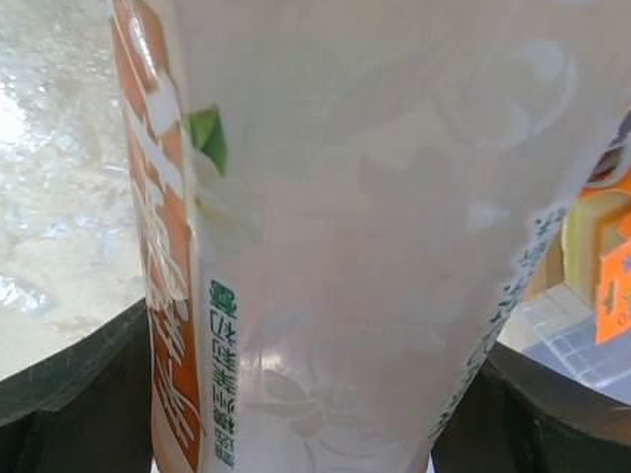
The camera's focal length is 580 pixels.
Question: Say the depth of the point at (16, 328).
a. 38.5 centimeters
b. 26.6 centimeters
Answer: b

Question: The point at (53, 222) vs the point at (327, 441): is the first one nearer the camera?
a. Yes
b. No
Answer: b

Question: From the point at (381, 470), how far is the point at (327, 441)?
a. 2.7 centimeters
b. 1.6 centimeters
Answer: b

Question: Please estimate how far the point at (291, 435) lies from the point at (456, 450).
a. 11.3 centimeters
b. 5.4 centimeters
c. 7.8 centimeters
d. 3.7 centimeters
Answer: d

Question: Report the depth value at the point at (456, 450).
a. 31.6 centimeters
b. 10.9 centimeters
c. 18.5 centimeters
d. 6.4 centimeters
Answer: b

